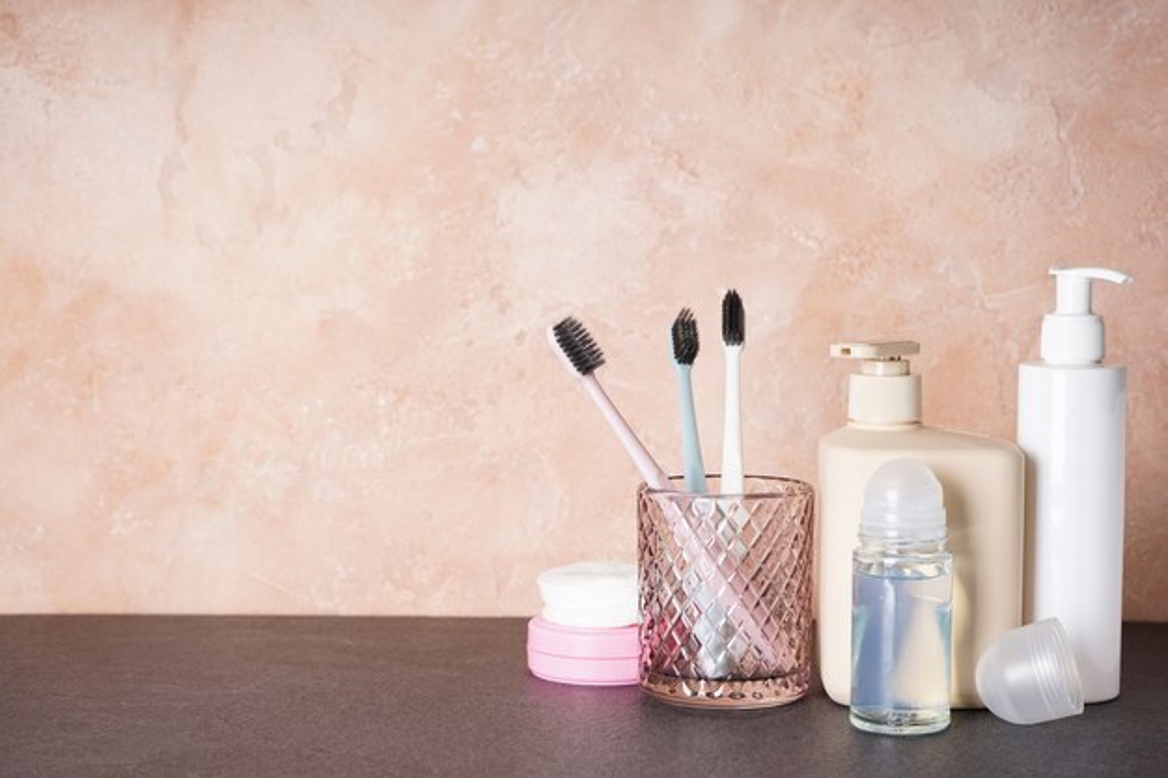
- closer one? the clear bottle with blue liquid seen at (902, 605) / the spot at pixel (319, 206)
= clear bottle with blue liquid seen at (902, 605)
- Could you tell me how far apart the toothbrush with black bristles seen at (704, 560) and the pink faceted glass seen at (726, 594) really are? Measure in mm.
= 18
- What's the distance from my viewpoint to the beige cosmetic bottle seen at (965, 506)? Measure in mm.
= 1057
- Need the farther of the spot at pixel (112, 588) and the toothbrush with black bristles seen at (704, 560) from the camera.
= spot at pixel (112, 588)
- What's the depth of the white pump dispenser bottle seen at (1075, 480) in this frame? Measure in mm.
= 1069
